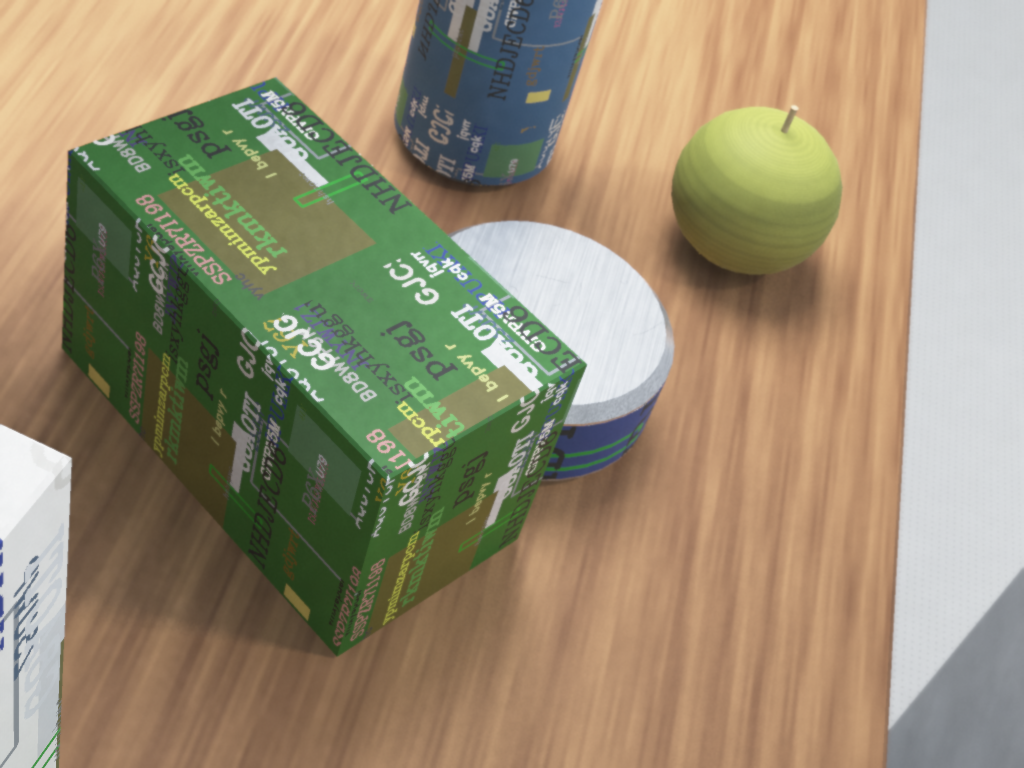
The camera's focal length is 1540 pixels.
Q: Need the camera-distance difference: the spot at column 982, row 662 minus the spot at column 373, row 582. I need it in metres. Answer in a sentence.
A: The range offset of the spot at column 982, row 662 beyond the spot at column 373, row 582 is 0.944 m.
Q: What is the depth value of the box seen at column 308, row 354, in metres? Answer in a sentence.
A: The range from the camera to the box seen at column 308, row 354 is 0.375 m.
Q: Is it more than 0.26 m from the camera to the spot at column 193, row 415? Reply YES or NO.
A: YES
